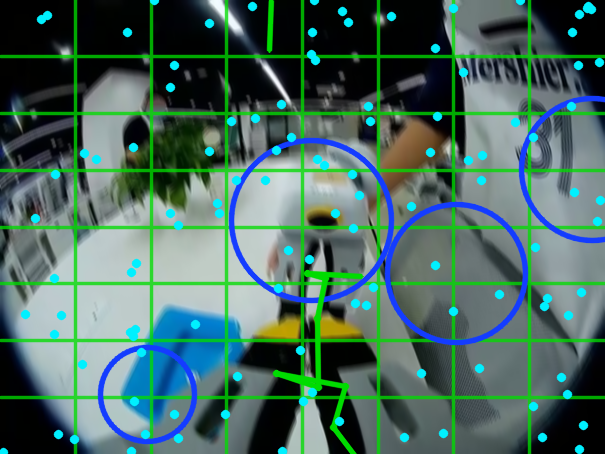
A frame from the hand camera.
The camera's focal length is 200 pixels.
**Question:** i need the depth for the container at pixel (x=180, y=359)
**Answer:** The depth of the container at pixel (x=180, y=359) is 0.193 m.

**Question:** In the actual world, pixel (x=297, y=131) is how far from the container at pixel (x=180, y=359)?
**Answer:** Going straight from pixel (x=297, y=131) to the container at pixel (x=180, y=359) covers 5.617 m.

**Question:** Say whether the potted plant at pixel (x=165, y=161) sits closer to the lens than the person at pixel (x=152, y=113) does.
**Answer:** yep

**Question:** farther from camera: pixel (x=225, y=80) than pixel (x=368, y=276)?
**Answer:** yep

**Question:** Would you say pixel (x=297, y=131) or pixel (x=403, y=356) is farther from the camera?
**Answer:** Seen from the camera, of pixel (x=297, y=131) and pixel (x=403, y=356) the further one is pixel (x=297, y=131).

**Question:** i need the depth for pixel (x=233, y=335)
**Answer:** Seen from the camera, pixel (x=233, y=335) lies at a depth of 0.200 m.

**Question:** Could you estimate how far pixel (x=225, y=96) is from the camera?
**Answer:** Seen from the camera, pixel (x=225, y=96) lies at a depth of 1.450 m.

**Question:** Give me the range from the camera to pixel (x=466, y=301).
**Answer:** Relative to the camera, pixel (x=466, y=301) sits at a depth of 0.210 m.

